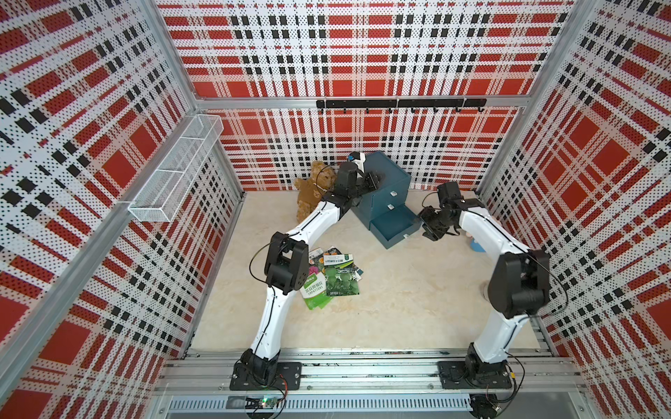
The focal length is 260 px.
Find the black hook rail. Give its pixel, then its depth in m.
(480, 103), 0.909 m
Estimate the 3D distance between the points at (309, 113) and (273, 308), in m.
0.710
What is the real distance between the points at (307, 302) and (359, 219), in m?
0.418
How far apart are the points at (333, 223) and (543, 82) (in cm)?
84.6
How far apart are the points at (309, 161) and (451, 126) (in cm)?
61.5
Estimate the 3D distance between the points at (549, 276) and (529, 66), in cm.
73.9
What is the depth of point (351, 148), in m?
1.114
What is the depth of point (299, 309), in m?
0.884
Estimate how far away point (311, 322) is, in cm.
85.7
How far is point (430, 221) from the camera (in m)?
0.830
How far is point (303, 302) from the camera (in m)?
0.892
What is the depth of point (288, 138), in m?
1.064
